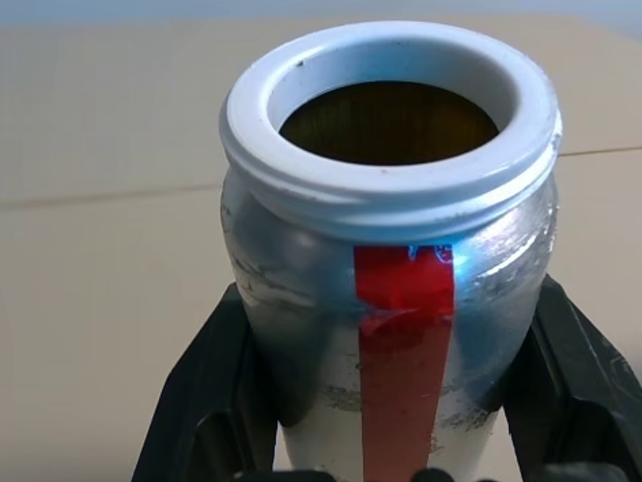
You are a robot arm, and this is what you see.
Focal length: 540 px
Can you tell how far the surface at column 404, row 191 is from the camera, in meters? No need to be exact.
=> 0.06 meters
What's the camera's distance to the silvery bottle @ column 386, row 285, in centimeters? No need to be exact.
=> 6 centimeters
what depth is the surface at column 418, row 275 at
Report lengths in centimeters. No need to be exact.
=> 6 centimeters
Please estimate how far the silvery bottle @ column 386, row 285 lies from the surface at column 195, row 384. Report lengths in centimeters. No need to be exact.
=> 4 centimeters
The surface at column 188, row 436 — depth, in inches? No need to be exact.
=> 3 inches
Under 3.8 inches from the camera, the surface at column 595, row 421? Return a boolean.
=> true
